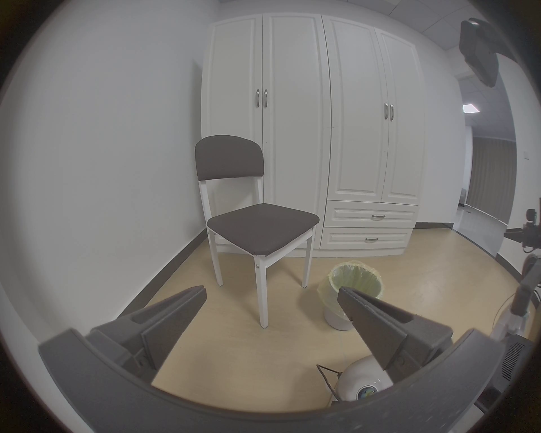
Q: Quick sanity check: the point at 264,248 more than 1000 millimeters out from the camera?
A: No.
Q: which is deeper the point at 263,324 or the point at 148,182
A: point at 148,182
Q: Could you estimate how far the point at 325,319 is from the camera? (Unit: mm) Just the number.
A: 577
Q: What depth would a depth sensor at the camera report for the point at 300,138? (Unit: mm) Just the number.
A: 773
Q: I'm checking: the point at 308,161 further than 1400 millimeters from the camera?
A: No.
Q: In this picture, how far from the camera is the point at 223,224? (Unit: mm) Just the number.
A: 557
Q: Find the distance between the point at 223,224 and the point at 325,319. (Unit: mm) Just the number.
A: 632
